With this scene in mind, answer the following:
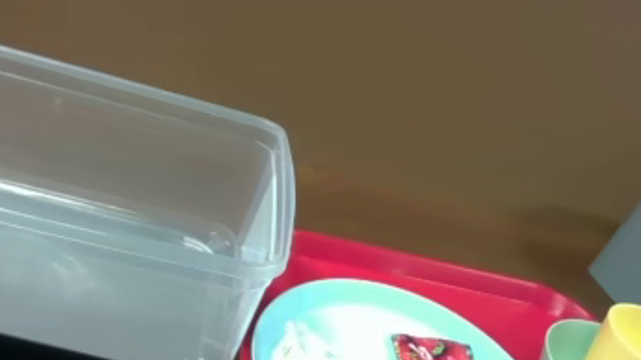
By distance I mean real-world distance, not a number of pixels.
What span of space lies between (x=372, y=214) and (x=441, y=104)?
0.131 metres

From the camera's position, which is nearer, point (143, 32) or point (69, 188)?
point (69, 188)

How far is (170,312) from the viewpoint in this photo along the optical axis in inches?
10.22

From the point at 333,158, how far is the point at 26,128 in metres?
0.310

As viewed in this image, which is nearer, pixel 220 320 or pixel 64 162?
pixel 220 320

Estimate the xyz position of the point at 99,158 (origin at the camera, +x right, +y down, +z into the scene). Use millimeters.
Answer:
(-153, -15, 409)

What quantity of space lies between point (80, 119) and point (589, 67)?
1.571 ft

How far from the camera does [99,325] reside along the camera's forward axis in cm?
26.2

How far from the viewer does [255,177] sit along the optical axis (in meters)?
0.418

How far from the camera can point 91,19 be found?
54.2cm

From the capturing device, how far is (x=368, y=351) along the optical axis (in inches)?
15.24

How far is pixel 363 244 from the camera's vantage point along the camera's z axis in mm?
486

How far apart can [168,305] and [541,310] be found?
14.32 inches

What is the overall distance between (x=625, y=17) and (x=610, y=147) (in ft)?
0.438

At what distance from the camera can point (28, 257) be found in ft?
0.793

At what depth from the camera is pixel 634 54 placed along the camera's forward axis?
0.610 metres

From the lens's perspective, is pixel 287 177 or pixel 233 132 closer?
pixel 287 177

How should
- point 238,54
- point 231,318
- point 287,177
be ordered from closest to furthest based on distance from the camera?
point 231,318, point 287,177, point 238,54

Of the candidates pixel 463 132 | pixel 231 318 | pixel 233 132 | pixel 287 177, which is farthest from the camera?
pixel 463 132

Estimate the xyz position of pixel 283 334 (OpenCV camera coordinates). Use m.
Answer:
(-0.023, 0.096, 0.366)

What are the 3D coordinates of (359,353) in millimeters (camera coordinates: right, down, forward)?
(24, 111, 382)

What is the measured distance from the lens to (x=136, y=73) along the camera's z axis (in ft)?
1.859

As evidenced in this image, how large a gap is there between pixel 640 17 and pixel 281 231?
0.476m
